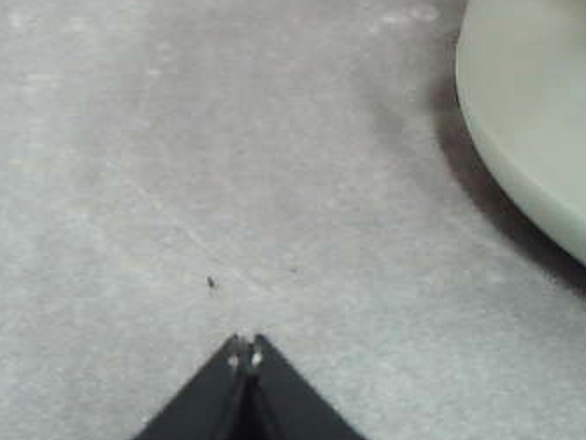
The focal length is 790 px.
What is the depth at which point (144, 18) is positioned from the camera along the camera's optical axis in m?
0.400

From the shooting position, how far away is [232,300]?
0.847ft

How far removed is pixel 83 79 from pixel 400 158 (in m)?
0.147

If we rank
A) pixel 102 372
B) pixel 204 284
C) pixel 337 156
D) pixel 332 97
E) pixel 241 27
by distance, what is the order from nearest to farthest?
pixel 102 372, pixel 204 284, pixel 337 156, pixel 332 97, pixel 241 27

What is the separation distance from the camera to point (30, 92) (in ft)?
1.131

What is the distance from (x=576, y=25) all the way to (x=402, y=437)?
0.122m

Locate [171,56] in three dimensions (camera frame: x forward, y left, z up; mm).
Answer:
(372, 58, 77)

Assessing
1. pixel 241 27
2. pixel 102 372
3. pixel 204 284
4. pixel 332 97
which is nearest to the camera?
pixel 102 372

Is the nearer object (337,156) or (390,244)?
(390,244)

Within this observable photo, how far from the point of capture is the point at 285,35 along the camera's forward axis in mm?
392

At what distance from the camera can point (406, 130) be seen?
33.5cm

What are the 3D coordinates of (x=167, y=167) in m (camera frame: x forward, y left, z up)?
(0.309, 0.049, 0.021)

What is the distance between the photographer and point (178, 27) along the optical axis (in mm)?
394

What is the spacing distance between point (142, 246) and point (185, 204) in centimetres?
2.7

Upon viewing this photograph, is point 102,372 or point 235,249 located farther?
point 235,249

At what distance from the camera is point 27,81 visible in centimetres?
35.1

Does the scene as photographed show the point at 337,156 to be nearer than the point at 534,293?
No

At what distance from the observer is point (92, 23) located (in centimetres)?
39.3

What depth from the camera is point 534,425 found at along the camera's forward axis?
0.753 feet

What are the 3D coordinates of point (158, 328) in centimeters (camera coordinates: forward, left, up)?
(24.8, 4.2, -3.4)

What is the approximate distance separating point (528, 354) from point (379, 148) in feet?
0.360

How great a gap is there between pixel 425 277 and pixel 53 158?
151 millimetres

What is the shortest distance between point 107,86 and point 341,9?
0.134 metres
